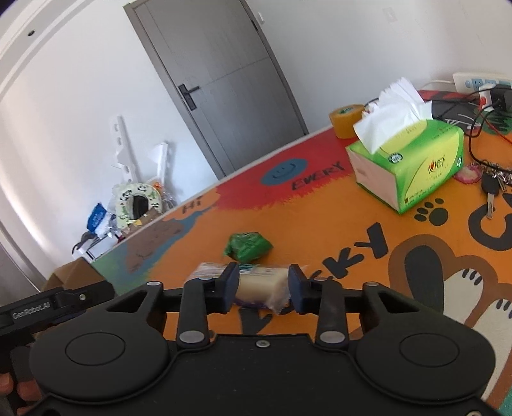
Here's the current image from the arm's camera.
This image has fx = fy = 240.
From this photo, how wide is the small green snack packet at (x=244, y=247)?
4.5 centimetres
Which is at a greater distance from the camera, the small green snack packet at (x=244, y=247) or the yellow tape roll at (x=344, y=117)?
the yellow tape roll
